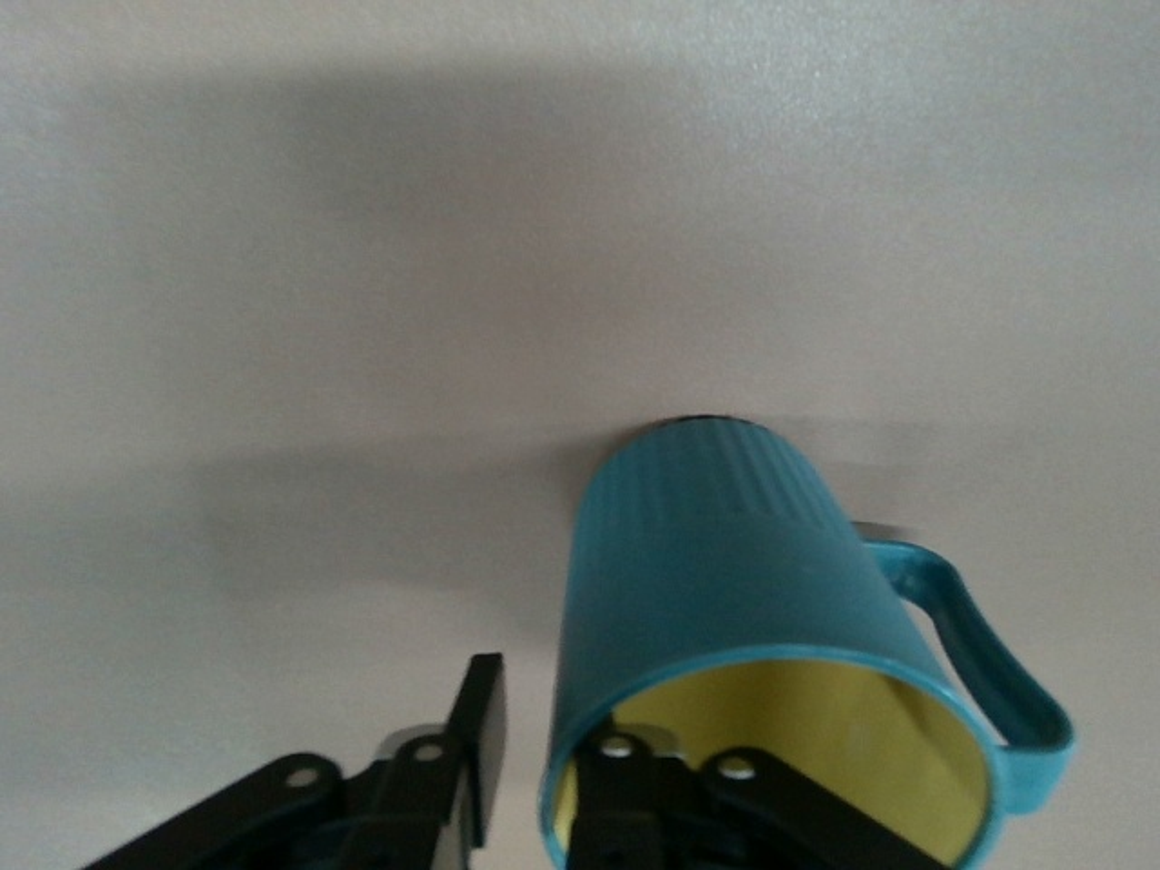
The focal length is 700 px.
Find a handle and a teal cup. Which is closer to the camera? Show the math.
Handle: at (1024, 715), depth ~ 15.1 cm
Teal cup: at (734, 617), depth ~ 12.0 cm
Comparison: 12.0 < 15.1
Closer to the camera: teal cup
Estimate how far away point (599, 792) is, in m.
0.10
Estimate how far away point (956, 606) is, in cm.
18.7
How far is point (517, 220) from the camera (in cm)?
17.2
